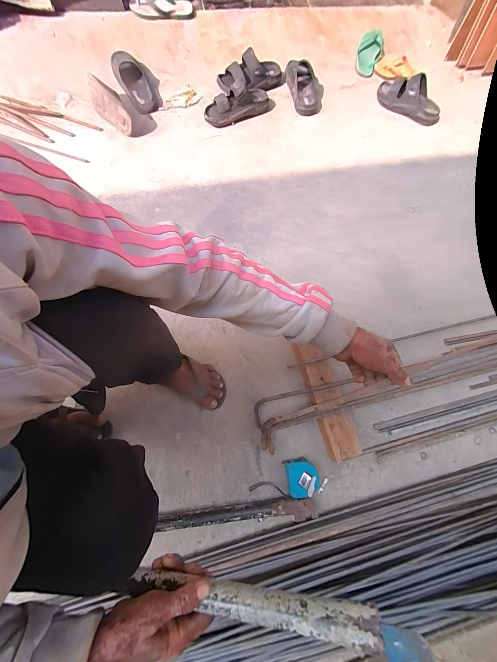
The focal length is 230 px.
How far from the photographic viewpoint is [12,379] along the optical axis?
11.6 cm

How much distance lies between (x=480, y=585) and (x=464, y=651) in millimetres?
160

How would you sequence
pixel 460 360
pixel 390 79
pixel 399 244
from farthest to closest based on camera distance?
pixel 390 79, pixel 399 244, pixel 460 360

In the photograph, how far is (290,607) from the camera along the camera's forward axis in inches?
10.39

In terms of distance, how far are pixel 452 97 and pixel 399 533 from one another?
1687 mm

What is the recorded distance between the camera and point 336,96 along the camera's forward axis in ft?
3.386

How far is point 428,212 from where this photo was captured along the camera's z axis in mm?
839

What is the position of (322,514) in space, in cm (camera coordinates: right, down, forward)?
(18.0, 44.4, 56.4)

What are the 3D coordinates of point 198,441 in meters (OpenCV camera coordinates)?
(-0.132, 0.290, 0.611)

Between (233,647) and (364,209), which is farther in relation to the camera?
(364,209)

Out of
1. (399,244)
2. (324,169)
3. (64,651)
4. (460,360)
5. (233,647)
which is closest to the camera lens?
(64,651)

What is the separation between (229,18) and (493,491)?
1928 millimetres

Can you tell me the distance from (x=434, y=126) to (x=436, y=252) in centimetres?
61.3

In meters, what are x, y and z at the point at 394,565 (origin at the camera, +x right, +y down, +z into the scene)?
(0.318, 0.511, 0.508)

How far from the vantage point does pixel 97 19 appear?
958 millimetres

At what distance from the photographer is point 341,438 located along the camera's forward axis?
1.919ft

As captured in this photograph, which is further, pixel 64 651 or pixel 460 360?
pixel 460 360

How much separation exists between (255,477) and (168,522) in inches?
8.77

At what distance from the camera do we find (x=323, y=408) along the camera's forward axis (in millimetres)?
587

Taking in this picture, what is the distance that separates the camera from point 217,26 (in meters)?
1.027

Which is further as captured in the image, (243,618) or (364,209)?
(364,209)

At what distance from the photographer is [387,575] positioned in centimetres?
49.9

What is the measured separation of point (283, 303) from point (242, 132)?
3.320 feet
